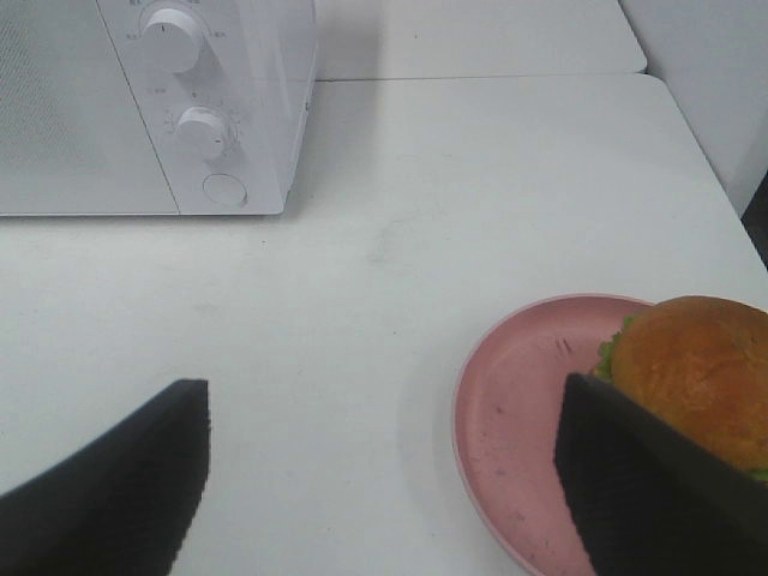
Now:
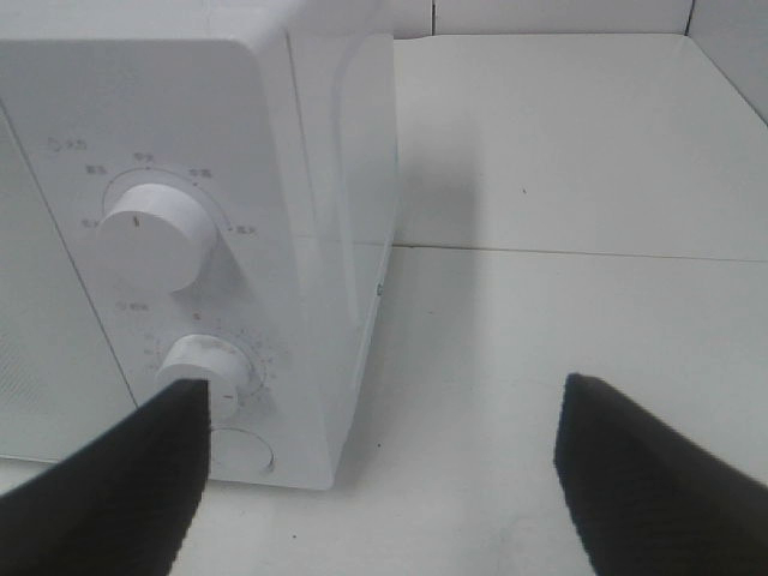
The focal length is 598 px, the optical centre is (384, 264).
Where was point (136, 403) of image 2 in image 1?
[159, 162]
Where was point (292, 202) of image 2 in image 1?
[243, 17]
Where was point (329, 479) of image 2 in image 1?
[281, 207]
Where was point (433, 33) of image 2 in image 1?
out of view
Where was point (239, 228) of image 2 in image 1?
[216, 34]
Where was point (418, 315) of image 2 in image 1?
[336, 124]
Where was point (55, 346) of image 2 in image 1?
[108, 123]
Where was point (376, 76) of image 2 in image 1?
out of view
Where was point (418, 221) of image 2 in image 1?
[335, 62]
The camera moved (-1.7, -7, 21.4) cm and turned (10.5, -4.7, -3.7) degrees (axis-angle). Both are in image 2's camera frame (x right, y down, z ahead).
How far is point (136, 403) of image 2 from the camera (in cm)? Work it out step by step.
Match in image 1: (159, 162)
Lens distortion: small
Without the rotation = (159, 162) rotated by (-10.5, 4.7, 3.7) degrees = (220, 262)
Shift in y = 262 − 403 = -141 px
Pixels from centre = 262 − 264 = -2 px
Depth = (focal length × move down − pixels from centre × move ahead) / shift = (598 × (-7) − (-2) × 21.4) / (-141) = (-4186 − (-42.8)) / (-141) = -4143.2 / (-141) = 29.4 cm
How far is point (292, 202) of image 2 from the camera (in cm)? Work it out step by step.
Match in image 1: (243, 17)
Lens distortion: small
Without the rotation = (243, 17) rotated by (-10.5, 4.7, 3.7) degrees = (312, 134)
Shift in y = 134 − 202 = -68 px
Pixels from centre = 134 − 264 = -130 px
Depth = (focal length × move down − pixels from centre × move ahead) / shift = (598 × (-7) − (-130) × 21.4) / (-68) = (-4186 − (-2782)) / (-68) = -1404 / (-68) = 20.6 cm
